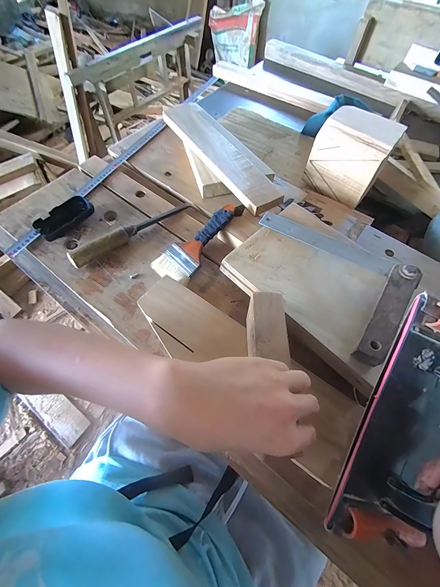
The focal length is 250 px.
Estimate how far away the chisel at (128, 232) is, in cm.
48.5
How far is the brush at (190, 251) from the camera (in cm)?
46.2
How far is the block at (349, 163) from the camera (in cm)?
54.5
